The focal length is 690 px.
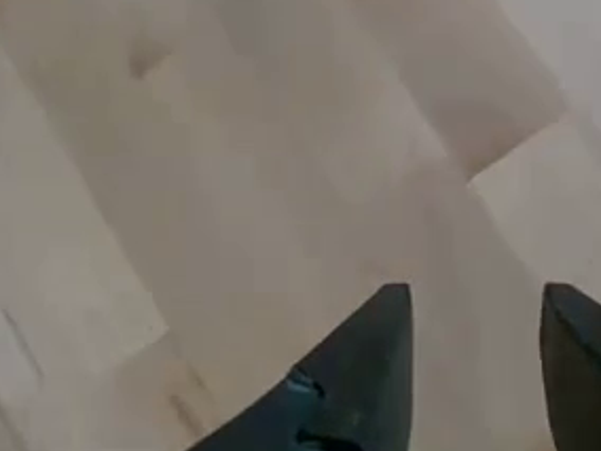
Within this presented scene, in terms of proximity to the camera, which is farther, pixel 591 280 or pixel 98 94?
pixel 98 94

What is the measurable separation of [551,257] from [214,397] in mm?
152

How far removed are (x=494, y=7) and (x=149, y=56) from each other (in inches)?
5.79

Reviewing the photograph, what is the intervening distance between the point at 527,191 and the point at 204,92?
13.9cm

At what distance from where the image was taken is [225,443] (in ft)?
0.210

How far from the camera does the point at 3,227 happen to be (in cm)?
34.0

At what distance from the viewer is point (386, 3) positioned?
10.25 inches

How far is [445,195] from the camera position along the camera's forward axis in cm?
25.6

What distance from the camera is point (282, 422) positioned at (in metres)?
0.065

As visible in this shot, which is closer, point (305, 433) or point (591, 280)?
point (305, 433)

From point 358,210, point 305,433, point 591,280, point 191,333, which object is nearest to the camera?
point 305,433

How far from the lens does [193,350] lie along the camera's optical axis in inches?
12.00

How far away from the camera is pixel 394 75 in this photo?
261mm

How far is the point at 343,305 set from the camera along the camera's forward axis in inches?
10.85

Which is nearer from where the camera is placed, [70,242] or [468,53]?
[468,53]

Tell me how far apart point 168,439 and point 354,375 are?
10.18 inches

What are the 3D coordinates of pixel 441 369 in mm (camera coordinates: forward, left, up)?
(261, -54, -55)

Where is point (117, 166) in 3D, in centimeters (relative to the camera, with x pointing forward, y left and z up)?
(31.4, 7.7, 2.6)

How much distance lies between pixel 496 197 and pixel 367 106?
0.202 feet

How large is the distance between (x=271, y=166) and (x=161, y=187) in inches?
2.04

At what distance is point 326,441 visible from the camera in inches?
2.39

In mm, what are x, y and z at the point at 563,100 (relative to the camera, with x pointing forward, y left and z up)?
(236, -95, 45)

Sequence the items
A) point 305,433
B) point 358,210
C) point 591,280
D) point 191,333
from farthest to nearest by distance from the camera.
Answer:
1. point 191,333
2. point 358,210
3. point 591,280
4. point 305,433
